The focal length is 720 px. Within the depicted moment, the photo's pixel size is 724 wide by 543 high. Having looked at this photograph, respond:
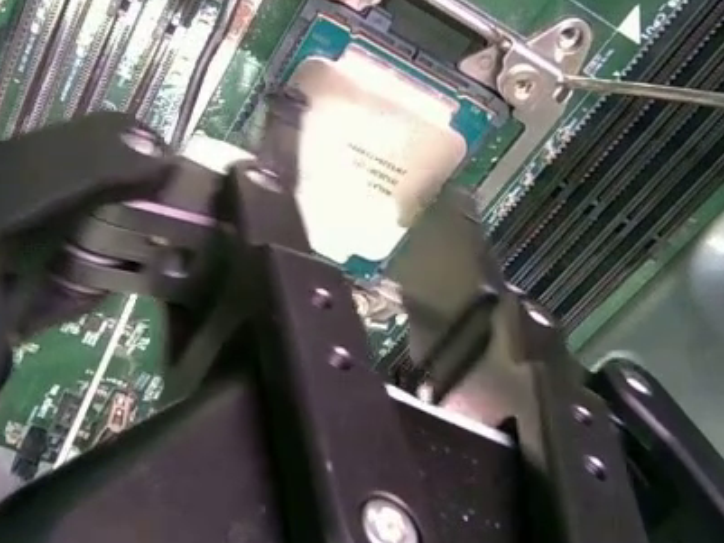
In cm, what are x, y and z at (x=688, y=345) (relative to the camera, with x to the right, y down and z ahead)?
(7.9, 1.8, 18.1)

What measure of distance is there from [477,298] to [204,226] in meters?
0.047

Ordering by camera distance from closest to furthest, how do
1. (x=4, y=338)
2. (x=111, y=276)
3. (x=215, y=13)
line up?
(x=4, y=338), (x=111, y=276), (x=215, y=13)

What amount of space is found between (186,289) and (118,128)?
2.6cm

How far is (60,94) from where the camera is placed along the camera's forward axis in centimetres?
14.9

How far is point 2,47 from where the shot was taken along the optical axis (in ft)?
0.457

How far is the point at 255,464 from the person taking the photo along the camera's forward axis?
7.2 centimetres

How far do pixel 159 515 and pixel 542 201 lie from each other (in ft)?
0.437

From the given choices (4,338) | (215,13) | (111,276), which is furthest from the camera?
(215,13)

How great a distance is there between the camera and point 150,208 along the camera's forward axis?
0.102 meters

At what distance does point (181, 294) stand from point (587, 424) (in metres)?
0.061

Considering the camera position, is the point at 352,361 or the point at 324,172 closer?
the point at 352,361

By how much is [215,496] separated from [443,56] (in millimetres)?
114

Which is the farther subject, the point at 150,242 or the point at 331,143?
the point at 331,143

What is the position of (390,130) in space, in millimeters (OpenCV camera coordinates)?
(6, -31, 154)

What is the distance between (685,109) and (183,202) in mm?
116

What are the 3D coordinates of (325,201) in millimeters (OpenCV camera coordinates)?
(-8, -16, 164)

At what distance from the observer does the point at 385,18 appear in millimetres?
145

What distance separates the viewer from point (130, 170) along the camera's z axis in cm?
9.8

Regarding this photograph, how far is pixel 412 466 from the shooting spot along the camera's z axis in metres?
0.073

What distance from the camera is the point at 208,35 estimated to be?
145 mm

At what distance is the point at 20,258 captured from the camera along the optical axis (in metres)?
0.084

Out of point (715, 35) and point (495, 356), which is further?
point (715, 35)
